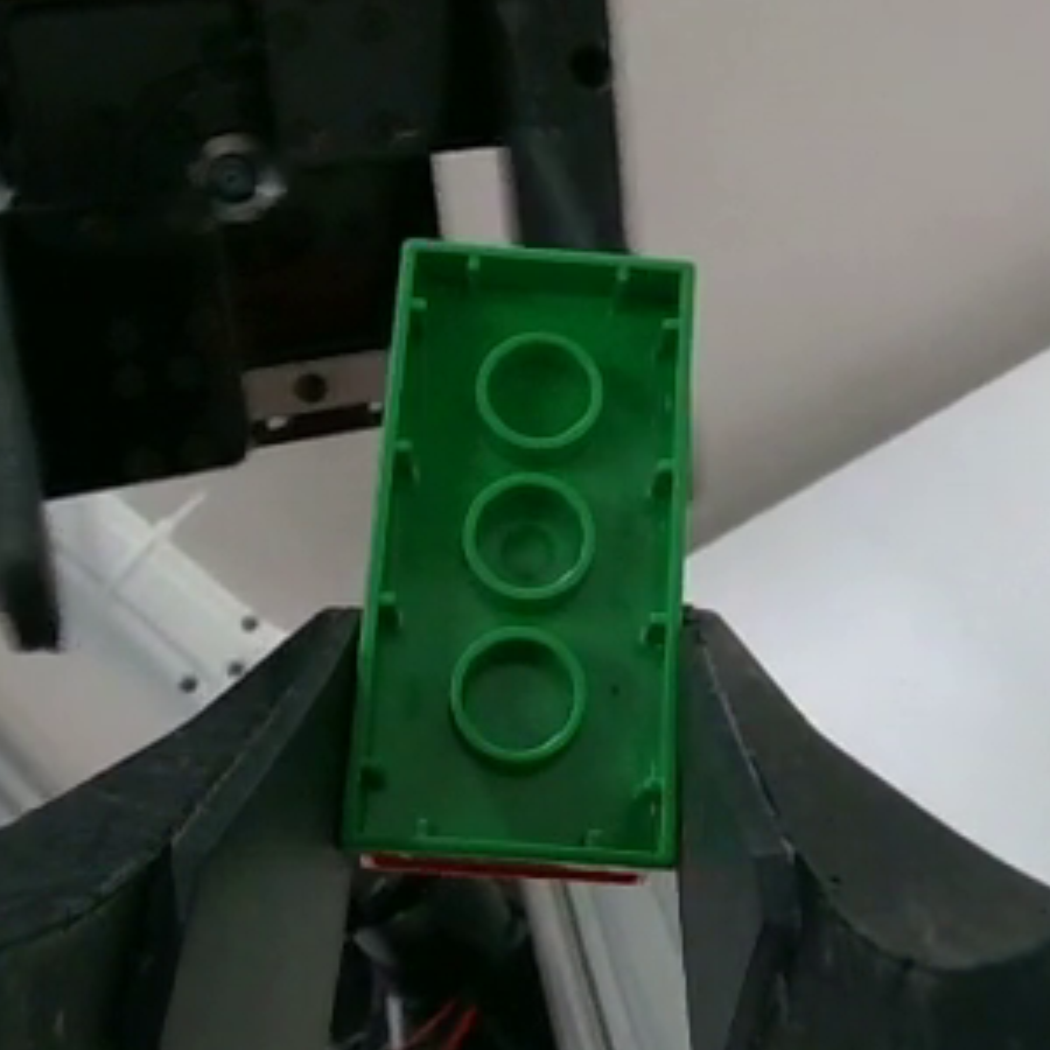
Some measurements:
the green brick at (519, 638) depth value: 133mm
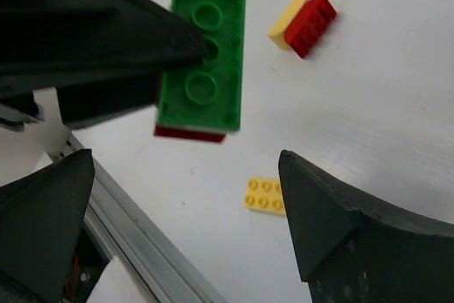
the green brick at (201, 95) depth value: 132mm
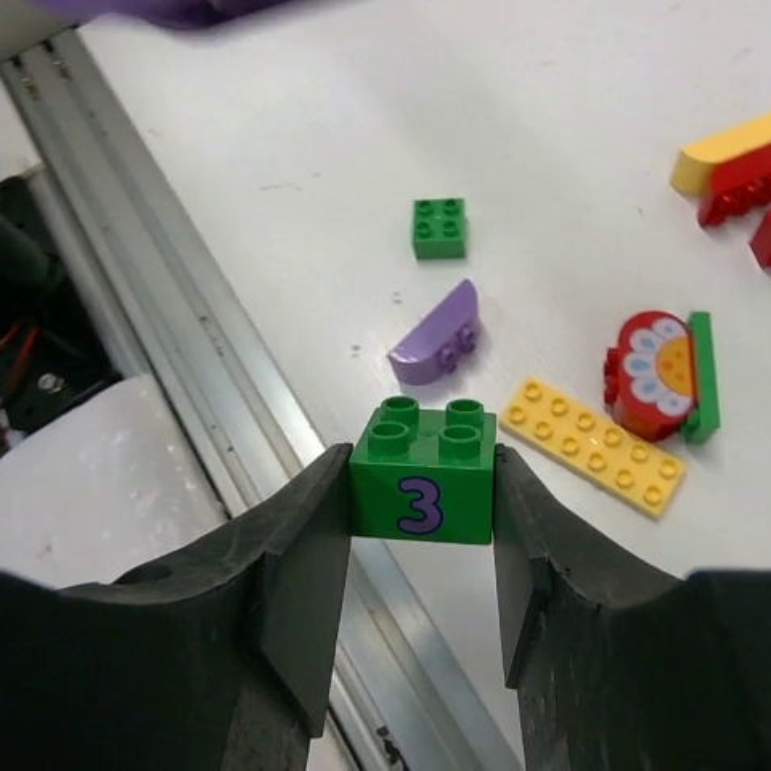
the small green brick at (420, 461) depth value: 135mm
